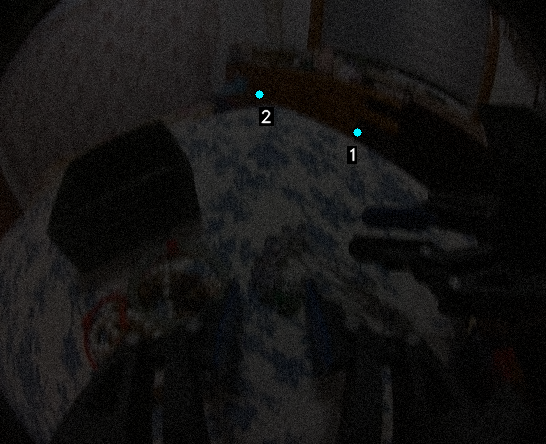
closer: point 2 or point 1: point 1
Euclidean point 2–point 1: 954 mm
